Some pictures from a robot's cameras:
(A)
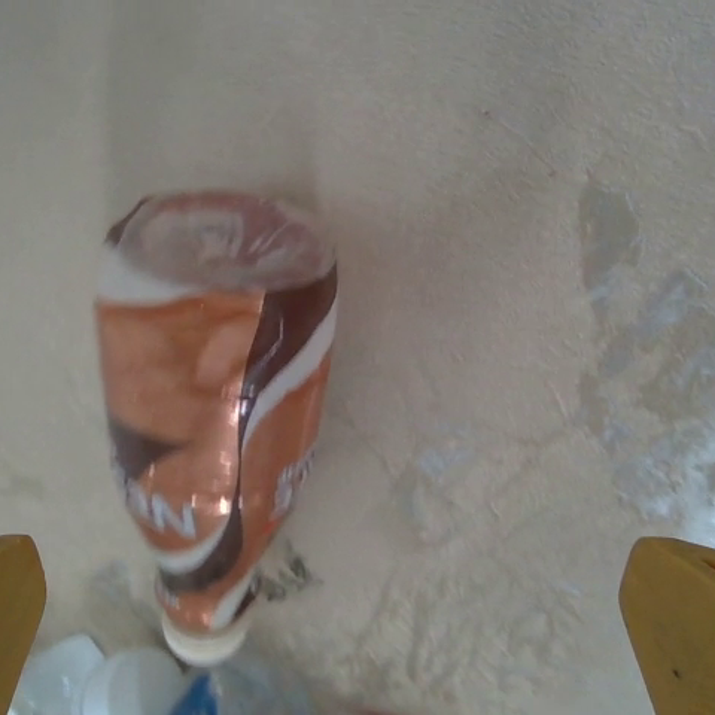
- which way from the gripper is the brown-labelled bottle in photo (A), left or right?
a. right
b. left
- b
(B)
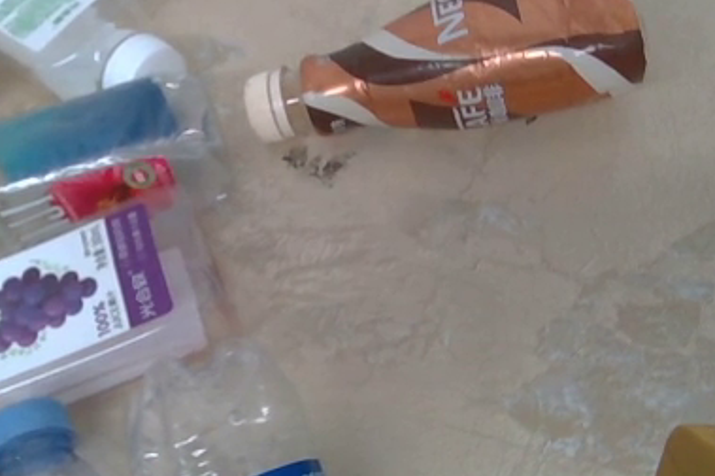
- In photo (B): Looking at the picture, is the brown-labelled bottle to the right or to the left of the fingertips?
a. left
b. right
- b
